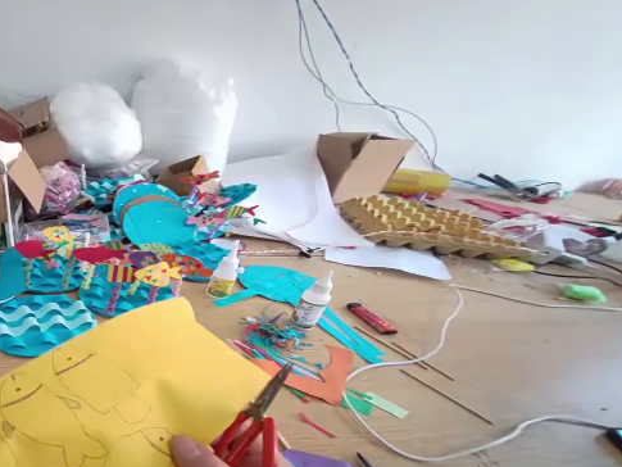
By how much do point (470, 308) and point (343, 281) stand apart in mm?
182

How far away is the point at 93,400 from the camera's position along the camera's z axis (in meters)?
0.180

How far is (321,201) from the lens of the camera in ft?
3.715

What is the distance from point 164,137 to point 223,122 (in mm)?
144

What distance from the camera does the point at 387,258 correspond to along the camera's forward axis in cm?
93.5

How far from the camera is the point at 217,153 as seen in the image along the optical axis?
1087 mm

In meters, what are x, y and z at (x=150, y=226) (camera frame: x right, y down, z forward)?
(-0.270, -0.028, 0.715)

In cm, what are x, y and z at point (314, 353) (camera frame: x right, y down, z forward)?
(1.0, 19.6, 54.0)

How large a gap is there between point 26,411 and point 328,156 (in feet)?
3.804

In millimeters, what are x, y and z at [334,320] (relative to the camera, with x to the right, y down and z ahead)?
(35, 164, 637)

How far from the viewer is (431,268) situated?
0.940 metres

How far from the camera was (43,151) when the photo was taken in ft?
2.594

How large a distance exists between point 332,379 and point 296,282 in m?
0.266

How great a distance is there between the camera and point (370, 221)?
42.33 inches

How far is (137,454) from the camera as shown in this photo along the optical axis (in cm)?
17.6

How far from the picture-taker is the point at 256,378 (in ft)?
0.852
